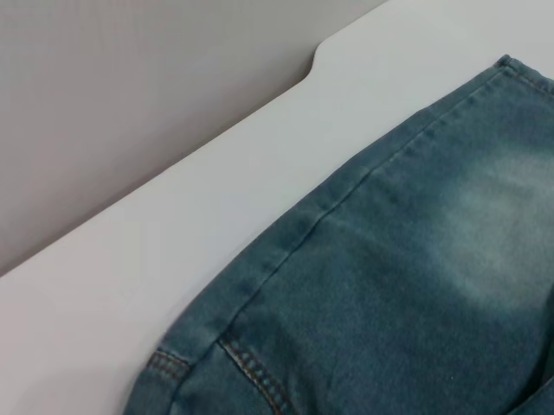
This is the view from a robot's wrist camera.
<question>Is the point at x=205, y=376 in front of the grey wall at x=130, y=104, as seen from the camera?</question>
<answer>yes</answer>
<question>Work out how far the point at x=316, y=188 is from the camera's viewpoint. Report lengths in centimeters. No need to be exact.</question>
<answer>38 centimeters</answer>
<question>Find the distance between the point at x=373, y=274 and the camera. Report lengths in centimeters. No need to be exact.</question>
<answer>34 centimeters</answer>
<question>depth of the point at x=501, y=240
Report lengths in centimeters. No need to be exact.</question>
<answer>37 centimeters</answer>
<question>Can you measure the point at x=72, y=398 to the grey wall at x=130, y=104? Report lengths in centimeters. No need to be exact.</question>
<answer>18 centimeters</answer>
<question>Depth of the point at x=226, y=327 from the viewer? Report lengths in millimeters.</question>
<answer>306 millimeters</answer>
